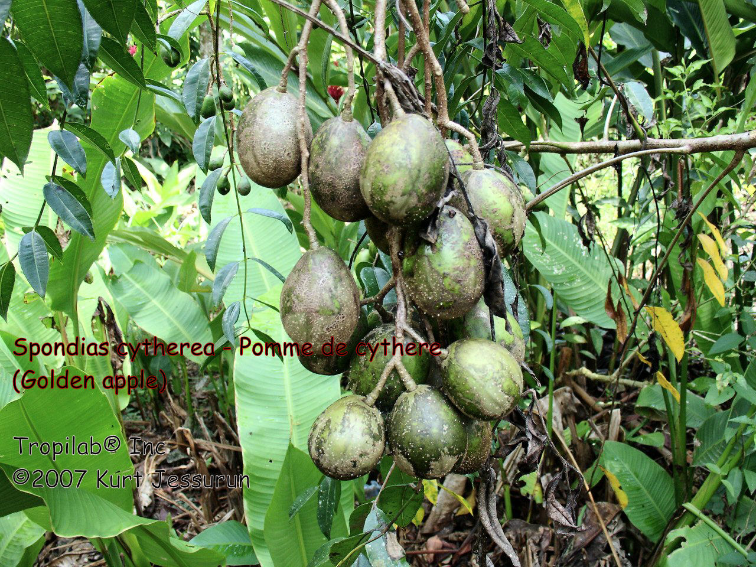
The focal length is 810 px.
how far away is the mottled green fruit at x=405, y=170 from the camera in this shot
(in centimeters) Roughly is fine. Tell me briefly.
Roughly 48 cm from the viewpoint.
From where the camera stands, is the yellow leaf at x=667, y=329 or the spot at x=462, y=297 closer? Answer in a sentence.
That's the spot at x=462, y=297.
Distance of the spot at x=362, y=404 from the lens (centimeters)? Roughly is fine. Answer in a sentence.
The camera is 52 cm from the spot at x=362, y=404.
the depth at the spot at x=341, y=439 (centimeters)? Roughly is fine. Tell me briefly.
Around 50 cm.
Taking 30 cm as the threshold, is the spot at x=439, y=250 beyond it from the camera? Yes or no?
yes
